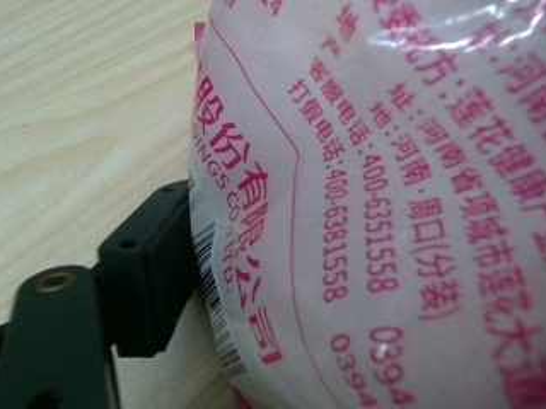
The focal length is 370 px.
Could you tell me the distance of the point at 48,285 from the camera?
70mm

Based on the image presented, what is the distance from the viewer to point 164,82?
0.138 metres

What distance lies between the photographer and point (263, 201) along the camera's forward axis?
72 millimetres

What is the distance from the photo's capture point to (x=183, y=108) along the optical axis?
0.132 metres

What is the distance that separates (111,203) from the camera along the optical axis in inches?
4.60

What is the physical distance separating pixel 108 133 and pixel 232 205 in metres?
0.073

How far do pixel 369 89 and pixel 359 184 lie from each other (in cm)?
1.8

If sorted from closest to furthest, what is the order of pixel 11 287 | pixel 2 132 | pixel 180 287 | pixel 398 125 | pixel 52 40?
pixel 398 125
pixel 180 287
pixel 11 287
pixel 2 132
pixel 52 40

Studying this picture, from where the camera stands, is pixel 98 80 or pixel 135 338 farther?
pixel 98 80

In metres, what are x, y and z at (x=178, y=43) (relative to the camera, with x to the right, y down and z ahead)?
(-0.037, -0.063, 0.148)

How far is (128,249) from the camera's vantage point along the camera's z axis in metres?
0.072

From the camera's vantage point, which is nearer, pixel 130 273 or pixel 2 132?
pixel 130 273

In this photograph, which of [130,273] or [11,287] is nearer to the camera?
[130,273]

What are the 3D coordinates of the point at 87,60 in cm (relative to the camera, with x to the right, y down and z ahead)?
(-7.0, -5.5, 14.6)

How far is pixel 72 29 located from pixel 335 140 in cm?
13.9

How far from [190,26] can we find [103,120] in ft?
0.176

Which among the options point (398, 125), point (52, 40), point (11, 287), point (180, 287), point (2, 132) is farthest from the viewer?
point (52, 40)

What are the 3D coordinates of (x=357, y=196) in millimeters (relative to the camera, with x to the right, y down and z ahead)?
(14, -1, 61)

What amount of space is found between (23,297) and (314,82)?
64 millimetres

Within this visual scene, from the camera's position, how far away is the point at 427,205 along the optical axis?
0.055m

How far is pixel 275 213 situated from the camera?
0.224 feet

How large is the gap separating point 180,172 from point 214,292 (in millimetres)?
55

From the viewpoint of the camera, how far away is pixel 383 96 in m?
0.064
